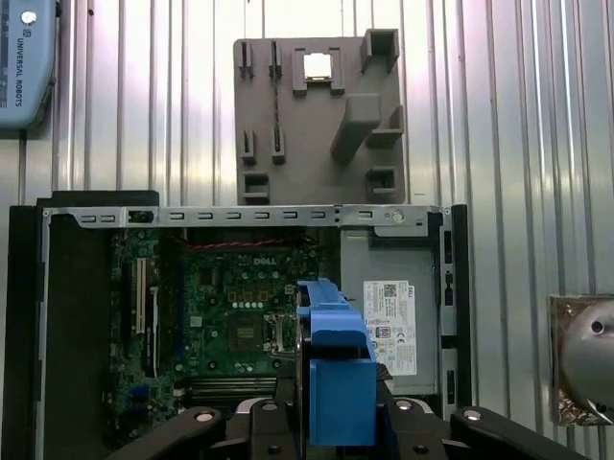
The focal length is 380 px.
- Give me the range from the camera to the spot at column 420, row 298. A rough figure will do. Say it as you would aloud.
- Twelve inches.
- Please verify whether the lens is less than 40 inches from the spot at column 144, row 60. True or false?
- True.
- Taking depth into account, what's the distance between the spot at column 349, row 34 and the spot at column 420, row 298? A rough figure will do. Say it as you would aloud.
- Fourteen inches.
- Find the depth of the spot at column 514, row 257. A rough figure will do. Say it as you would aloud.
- Nineteen inches.
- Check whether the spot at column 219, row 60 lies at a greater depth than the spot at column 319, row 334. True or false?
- True.
